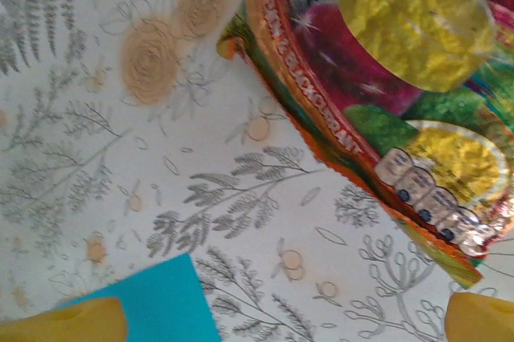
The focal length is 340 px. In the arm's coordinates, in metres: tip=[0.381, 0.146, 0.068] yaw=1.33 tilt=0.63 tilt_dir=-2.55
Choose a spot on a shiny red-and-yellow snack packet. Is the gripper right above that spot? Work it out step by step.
Shiny red-and-yellow snack packet: at (410, 96)
Spot straight below the gripper: (345, 265)
Offset right in the picture ≈ 0.030 m
Offset up in the picture ≈ 0.060 m
Picture right, in the arm's axes = (cos(yaw), sin(yaw)) = (cos(1.33), sin(1.33)) = (0.238, 0.971)
Picture up, in the arm's axes = (-sin(yaw), cos(yaw)) = (-0.971, 0.238)
Move = offset right × picture right + offset up × picture up = 0.030 × (0.238, 0.971) + 0.060 × (-0.971, 0.238) = (-0.051, 0.043) m
New position = tip + move = (0.381, 0.146) + (-0.051, 0.043) = (0.330, 0.189) m
Length of the move = √((-0.051)² + 0.043²) = 0.067 m
Lined up (within 0.02 m)? 0.067 ≥ 0.02, so no
